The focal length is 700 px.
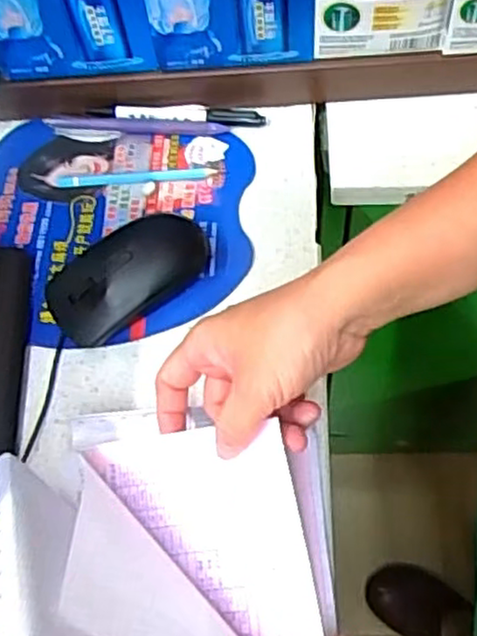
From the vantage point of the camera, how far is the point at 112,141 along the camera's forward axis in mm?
546

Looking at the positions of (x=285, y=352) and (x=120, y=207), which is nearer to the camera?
(x=285, y=352)

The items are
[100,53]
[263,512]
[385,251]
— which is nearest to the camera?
[385,251]

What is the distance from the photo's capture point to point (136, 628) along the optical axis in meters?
0.321

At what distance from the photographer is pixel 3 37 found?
492 mm

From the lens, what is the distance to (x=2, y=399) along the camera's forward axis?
0.448m

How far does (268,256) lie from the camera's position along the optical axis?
0.487 m

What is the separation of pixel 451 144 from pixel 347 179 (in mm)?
89

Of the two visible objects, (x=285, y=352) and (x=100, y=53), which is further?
(x=100, y=53)

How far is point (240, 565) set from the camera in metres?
0.373

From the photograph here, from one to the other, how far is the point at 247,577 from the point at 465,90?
0.400 m

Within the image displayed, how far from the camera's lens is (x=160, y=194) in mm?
516

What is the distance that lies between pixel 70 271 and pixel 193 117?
6.38 inches

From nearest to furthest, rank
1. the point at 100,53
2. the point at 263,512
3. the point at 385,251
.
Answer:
1. the point at 385,251
2. the point at 263,512
3. the point at 100,53

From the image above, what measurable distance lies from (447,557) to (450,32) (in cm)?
90.0

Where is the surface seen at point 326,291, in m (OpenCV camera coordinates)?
(0.042, -0.013, 0.327)

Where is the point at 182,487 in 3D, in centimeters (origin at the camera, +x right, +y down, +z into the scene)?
(-3.0, 9.0, 39.0)

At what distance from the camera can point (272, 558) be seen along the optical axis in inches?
14.37

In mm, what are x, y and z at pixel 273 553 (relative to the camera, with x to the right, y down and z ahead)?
(19, 117, 365)

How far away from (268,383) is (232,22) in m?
0.279

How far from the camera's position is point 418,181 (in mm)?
509

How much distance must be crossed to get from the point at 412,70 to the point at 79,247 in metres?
0.287

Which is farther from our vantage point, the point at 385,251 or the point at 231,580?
the point at 231,580
